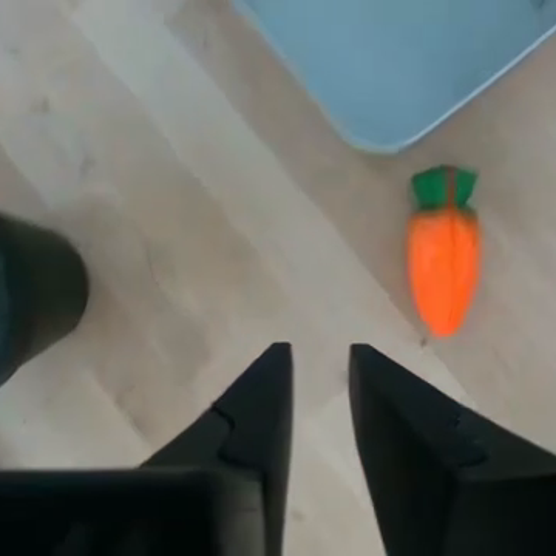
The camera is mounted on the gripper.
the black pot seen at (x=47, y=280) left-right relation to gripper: left
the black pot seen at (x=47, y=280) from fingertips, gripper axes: left 140 mm; down 38 mm; forward 165 mm
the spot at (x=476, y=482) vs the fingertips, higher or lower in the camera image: lower
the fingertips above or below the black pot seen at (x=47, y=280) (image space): below
